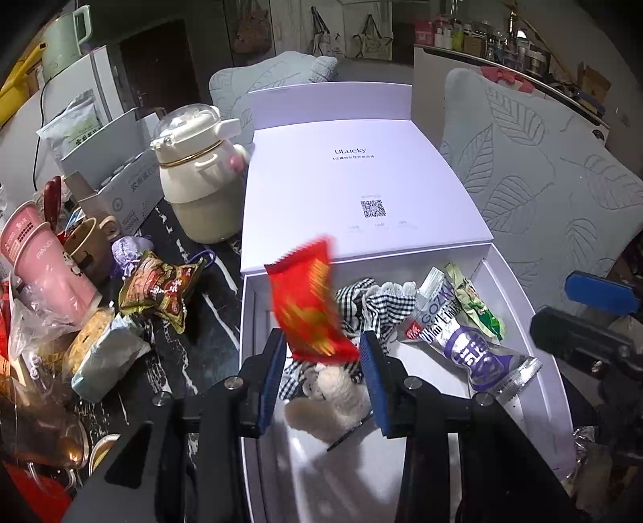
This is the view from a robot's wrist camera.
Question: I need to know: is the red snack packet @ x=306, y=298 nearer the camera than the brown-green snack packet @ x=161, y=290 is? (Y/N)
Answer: Y.

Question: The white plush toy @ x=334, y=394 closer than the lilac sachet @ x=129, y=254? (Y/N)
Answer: Y.

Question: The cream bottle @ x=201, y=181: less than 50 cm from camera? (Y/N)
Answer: Y.

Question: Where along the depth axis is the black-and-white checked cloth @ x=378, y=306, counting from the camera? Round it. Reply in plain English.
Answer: Along the camera's viewing axis, the black-and-white checked cloth @ x=378, y=306 is 16 cm out.

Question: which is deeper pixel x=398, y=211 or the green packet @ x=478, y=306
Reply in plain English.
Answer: When pixel x=398, y=211 and the green packet @ x=478, y=306 are compared by camera distance, the farther is pixel x=398, y=211.

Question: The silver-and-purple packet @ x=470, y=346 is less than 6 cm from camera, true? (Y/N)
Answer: N.

